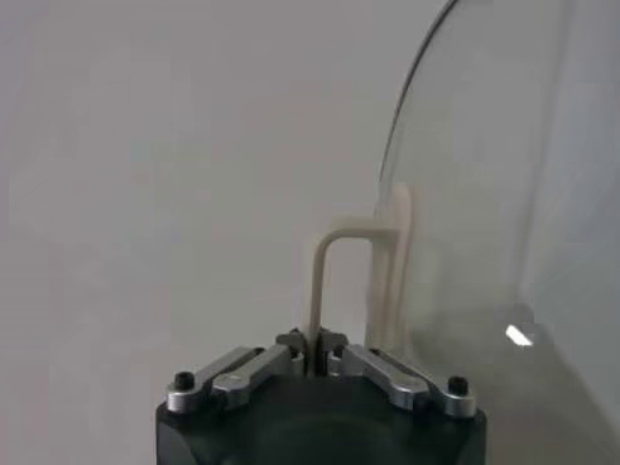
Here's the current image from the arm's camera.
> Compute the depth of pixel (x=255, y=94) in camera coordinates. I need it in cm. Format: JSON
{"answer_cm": 53.2}
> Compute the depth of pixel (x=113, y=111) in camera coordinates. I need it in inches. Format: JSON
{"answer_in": 21.1}
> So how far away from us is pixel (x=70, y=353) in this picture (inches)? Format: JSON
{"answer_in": 22.4}
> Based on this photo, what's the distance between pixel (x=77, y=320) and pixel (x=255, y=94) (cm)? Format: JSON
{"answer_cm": 39.5}
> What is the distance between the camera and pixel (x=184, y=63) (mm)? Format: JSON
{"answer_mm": 528}
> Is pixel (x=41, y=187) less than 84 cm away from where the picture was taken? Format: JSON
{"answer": true}
